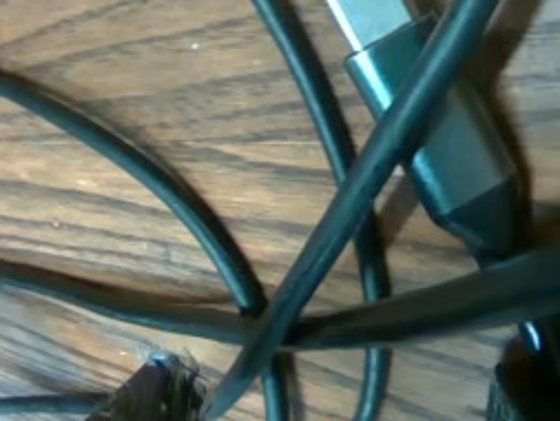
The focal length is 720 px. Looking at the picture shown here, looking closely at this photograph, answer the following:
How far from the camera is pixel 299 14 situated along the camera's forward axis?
0.10m

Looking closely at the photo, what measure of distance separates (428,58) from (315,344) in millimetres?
50

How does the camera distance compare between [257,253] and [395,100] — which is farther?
[257,253]

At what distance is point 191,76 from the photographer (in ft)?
0.38

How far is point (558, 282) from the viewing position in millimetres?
75

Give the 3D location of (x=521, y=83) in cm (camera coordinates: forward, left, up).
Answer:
(7.8, -2.7, 1.4)

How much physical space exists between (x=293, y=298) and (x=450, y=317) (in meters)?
0.03

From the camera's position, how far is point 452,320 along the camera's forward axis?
86 millimetres

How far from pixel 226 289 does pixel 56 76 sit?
0.05 meters

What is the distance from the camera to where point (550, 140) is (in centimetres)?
7.8

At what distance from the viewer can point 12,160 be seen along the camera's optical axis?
165mm

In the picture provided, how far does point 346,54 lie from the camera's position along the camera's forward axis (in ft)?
0.30

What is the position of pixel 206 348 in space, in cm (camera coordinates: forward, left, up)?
(14.0, 1.3, -2.6)

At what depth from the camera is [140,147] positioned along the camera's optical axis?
131mm

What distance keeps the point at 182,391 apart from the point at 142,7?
6.1 centimetres

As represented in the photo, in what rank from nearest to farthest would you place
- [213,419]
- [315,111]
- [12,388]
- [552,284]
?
1. [552,284]
2. [315,111]
3. [213,419]
4. [12,388]

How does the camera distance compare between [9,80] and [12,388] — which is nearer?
[9,80]

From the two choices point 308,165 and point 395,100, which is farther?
point 308,165

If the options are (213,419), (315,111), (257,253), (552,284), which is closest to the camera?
(552,284)

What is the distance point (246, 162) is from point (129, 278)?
48 mm

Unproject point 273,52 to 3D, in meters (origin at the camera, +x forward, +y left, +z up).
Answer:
(0.101, 0.001, 0.023)

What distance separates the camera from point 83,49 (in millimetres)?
132

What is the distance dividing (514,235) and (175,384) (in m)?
0.04
